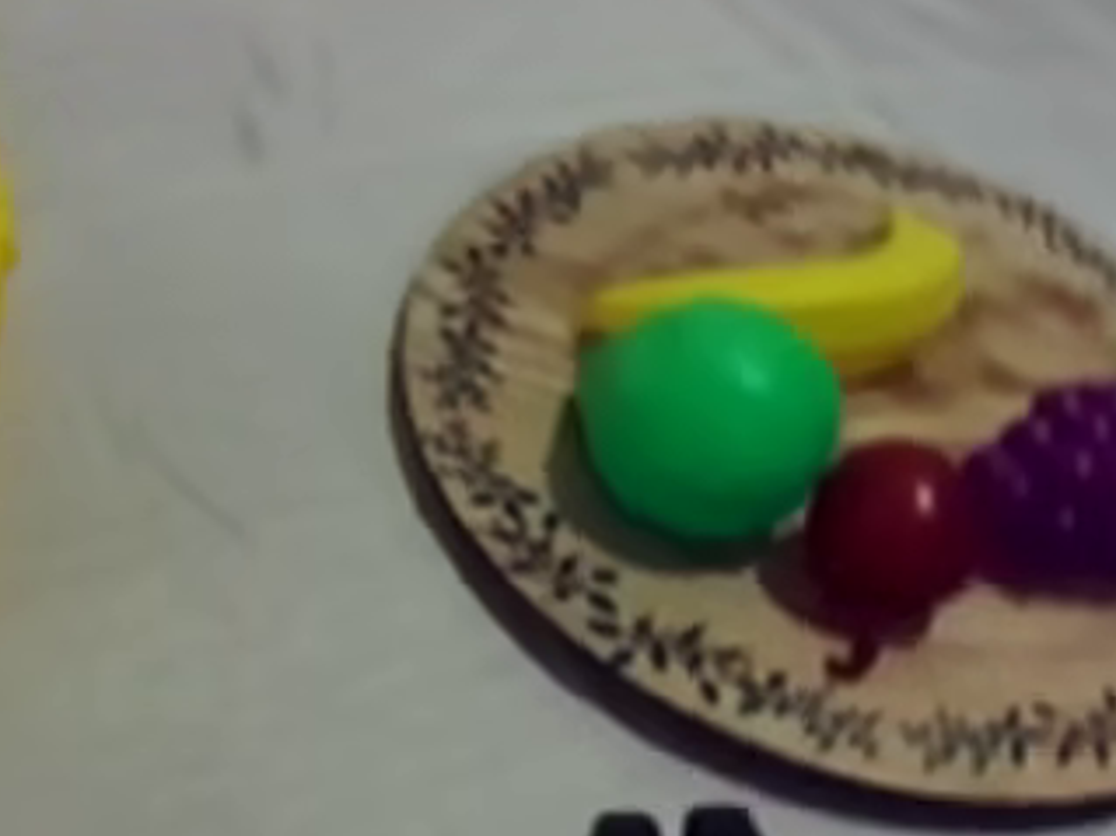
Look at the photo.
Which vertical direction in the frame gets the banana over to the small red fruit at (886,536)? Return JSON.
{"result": "down"}
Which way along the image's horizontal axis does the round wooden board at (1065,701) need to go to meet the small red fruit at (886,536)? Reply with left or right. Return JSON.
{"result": "left"}
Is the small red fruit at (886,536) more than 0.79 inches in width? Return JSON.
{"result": true}
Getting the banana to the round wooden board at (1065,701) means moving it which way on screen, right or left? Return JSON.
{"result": "right"}
